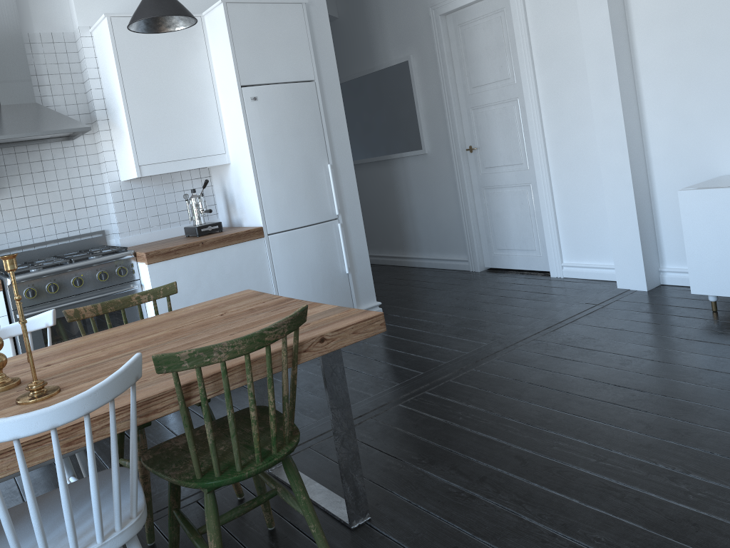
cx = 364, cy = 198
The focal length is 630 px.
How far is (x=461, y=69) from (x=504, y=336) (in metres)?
2.68

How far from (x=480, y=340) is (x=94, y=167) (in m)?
2.85

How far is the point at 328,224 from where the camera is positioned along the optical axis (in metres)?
4.45

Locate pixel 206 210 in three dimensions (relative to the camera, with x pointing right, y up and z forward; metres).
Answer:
(-1.06, -0.08, 4.19)

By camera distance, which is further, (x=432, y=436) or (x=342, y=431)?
(x=432, y=436)

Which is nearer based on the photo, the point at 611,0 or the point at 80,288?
the point at 80,288

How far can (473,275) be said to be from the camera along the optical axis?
5668 mm

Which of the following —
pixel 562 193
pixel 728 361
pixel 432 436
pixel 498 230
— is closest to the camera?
pixel 432 436

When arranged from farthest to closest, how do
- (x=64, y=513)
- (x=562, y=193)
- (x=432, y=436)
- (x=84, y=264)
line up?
(x=562, y=193) > (x=84, y=264) > (x=432, y=436) > (x=64, y=513)

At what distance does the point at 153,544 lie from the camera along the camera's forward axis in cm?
222

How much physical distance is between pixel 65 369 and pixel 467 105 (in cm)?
431

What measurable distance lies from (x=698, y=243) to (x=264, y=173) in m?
2.67

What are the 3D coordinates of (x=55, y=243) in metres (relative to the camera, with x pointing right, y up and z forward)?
(-2.06, -0.30, 4.19)

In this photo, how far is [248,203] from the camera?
14.0ft

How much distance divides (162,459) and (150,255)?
2023mm

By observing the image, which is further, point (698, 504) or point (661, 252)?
point (661, 252)

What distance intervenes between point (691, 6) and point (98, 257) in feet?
13.1

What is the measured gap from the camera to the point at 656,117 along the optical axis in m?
4.22

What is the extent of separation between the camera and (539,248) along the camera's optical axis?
528 centimetres

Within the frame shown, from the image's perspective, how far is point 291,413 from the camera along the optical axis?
186 cm

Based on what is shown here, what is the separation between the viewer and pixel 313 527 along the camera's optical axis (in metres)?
1.87

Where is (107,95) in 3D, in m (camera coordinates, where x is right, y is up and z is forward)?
(-1.74, 0.69, 4.23)

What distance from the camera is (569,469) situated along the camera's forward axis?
2.25 m
